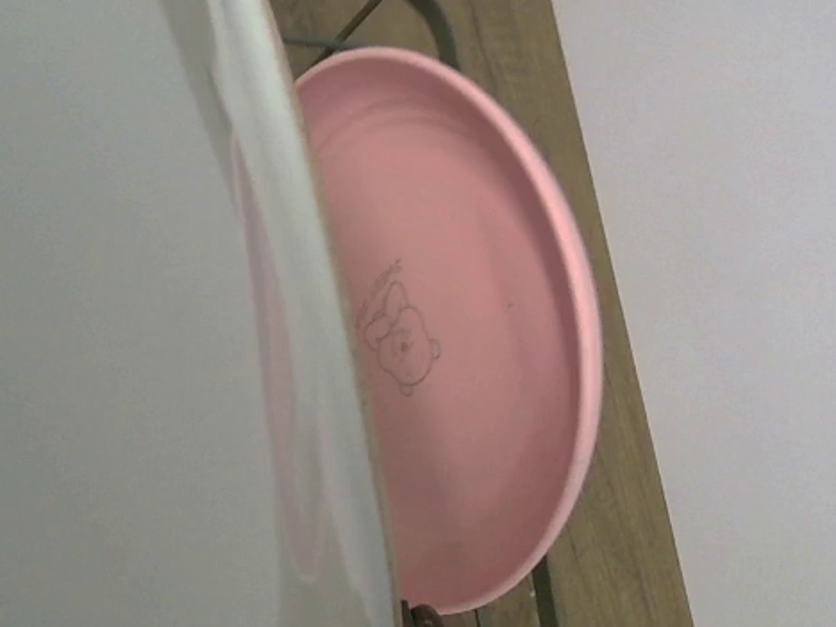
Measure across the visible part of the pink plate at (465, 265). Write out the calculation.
Actual size ≈ 15.8 cm
Edge pixels: (418, 54), (524, 575)
Size in pixels = √((524 - 418)² + (575 - 54)²) = 532 px
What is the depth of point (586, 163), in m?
0.519
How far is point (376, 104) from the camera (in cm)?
24.2
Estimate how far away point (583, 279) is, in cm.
17.7
